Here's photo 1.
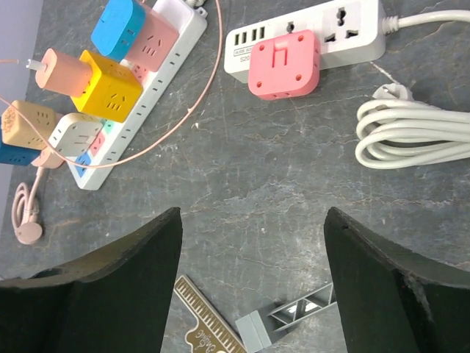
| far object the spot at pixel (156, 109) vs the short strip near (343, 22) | spot at pixel (156, 109) |
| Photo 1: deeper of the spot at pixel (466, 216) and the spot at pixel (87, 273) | spot at pixel (466, 216) |
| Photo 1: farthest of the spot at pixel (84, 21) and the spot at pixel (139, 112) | spot at pixel (84, 21) |
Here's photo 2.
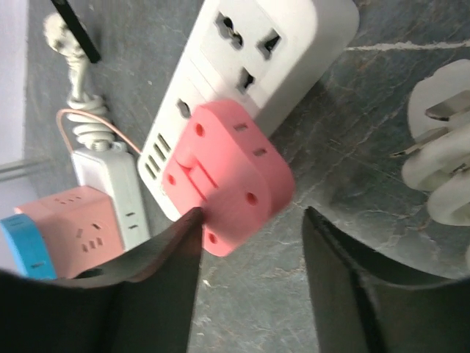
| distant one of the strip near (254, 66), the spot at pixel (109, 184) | spot at pixel (109, 184) |
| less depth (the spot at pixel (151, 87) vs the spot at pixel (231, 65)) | spot at pixel (231, 65) |
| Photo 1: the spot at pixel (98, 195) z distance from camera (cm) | 50.5 |
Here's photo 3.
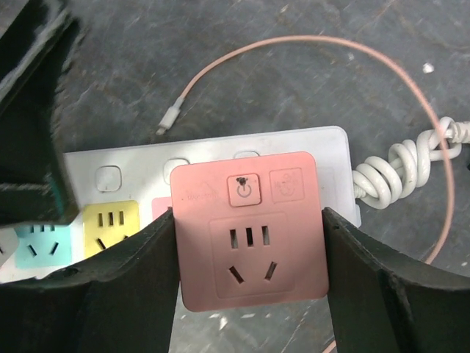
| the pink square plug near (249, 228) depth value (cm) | 12.5 |
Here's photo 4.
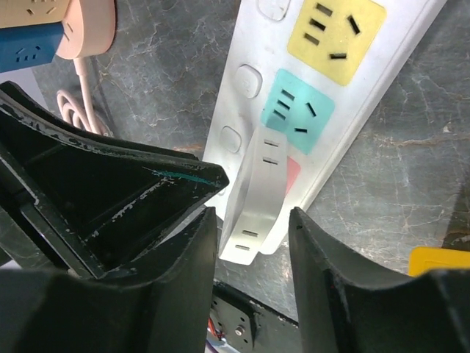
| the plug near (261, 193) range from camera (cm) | 13.5 |
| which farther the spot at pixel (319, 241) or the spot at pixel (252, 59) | spot at pixel (252, 59) |
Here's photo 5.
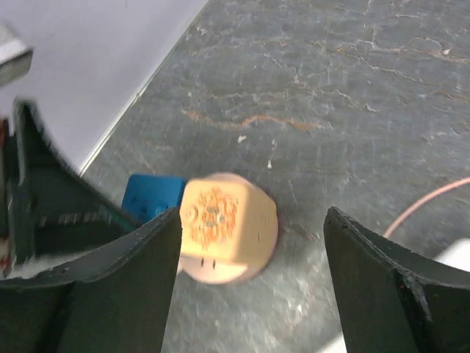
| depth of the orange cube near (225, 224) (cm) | 21.8 |
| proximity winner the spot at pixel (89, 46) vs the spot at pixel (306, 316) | spot at pixel (306, 316) |
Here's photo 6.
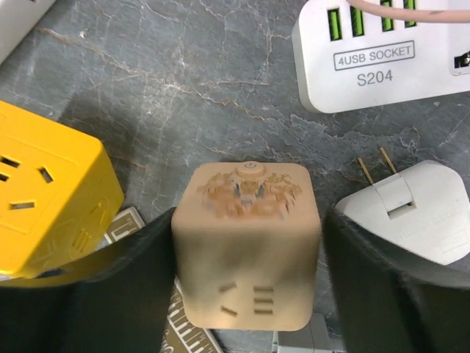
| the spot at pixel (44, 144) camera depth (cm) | 13.1 |
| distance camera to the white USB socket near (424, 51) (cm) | 12.8 |
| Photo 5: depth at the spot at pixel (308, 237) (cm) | 27.6 |
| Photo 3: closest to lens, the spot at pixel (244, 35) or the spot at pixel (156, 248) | spot at pixel (156, 248) |
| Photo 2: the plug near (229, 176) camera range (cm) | 12.7 |
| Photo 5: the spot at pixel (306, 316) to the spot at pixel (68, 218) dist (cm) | 19.3 |
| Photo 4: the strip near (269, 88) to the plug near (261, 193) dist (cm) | 5.9 |
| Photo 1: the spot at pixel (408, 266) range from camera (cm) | 7.6 |
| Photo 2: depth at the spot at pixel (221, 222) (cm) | 14.0 |
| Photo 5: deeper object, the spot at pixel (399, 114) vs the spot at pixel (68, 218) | spot at pixel (399, 114) |
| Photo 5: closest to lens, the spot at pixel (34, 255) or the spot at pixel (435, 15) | spot at pixel (34, 255) |
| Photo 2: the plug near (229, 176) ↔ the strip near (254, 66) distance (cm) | 4.4 |
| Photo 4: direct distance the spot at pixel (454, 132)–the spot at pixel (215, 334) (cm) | 37.9 |
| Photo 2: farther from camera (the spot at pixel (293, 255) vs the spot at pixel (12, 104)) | spot at pixel (12, 104) |
